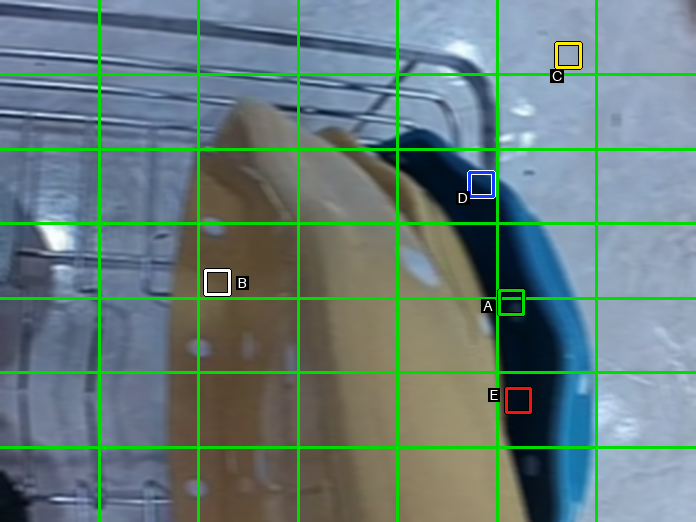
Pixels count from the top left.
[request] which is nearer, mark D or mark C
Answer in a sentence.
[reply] Comparing mark D and mark C, the smaller distance from the camera belongs to mark D.
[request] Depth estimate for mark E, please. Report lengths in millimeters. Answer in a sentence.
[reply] The range from the camera to mark E is 213 mm.
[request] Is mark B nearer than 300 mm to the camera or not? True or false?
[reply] True.
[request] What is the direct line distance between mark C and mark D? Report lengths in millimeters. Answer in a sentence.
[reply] The distance from mark C to mark D is 248 mm.
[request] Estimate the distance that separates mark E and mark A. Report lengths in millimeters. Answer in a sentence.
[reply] The real-world distance between mark E and mark A is approximately 28 mm.
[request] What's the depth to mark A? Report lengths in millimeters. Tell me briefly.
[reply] Mark A sits 219 mm from the camera.
